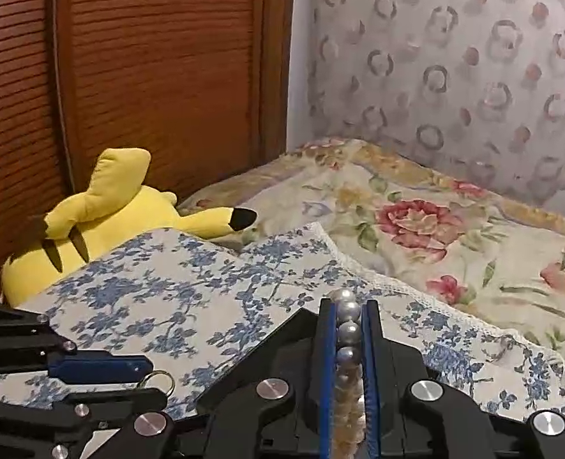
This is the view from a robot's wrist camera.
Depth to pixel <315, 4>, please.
Approximately 201.6 centimetres.
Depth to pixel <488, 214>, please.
Approximately 112.7 centimetres.
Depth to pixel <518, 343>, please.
Approximately 59.4 centimetres.
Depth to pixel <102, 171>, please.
Approximately 65.8 centimetres.
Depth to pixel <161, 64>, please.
Approximately 97.7 centimetres.
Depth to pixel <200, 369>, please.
Approximately 33.9 centimetres.
